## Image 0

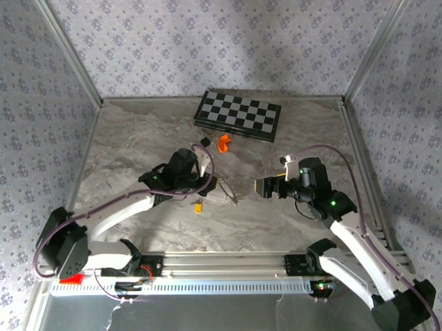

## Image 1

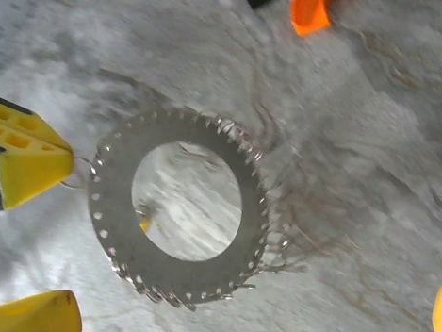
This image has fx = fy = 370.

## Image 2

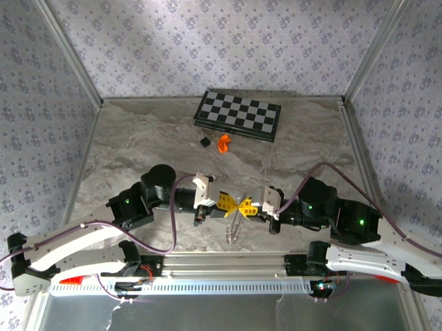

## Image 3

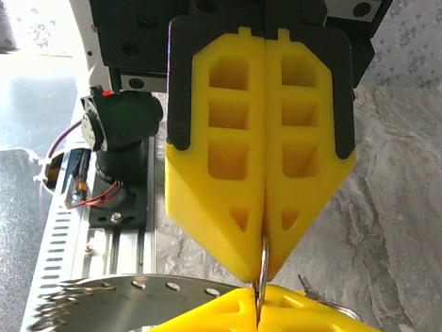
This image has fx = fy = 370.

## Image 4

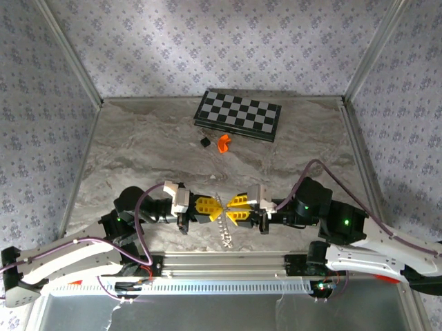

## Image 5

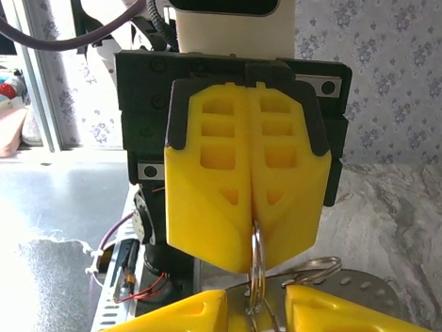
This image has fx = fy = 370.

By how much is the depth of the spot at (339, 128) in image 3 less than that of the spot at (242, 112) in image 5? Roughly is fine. 1 in
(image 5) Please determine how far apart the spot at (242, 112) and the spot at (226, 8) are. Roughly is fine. 2 in
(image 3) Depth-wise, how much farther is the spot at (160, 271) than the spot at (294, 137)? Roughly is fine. 14 in
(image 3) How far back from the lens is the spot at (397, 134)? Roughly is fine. 27 in
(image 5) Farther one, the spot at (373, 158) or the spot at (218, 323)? The spot at (373, 158)
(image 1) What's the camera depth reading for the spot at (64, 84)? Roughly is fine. 21 in
